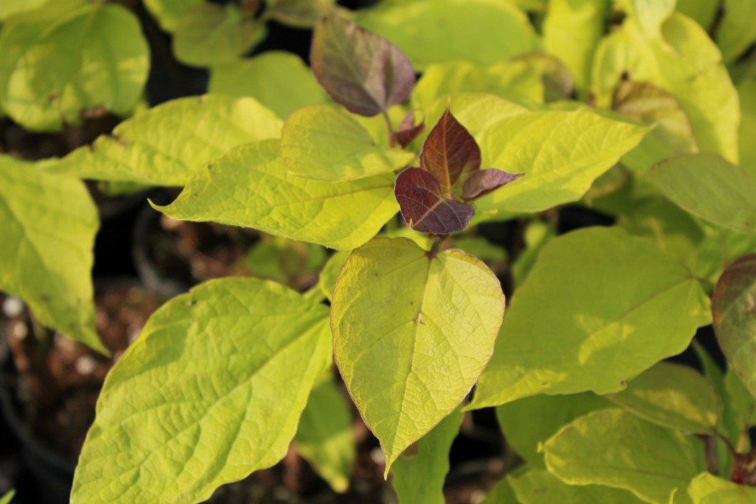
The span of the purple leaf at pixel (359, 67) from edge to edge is 4 centimeters.
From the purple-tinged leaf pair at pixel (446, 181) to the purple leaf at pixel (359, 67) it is 8 centimeters.
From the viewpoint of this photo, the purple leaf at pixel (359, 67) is 54 centimeters away.
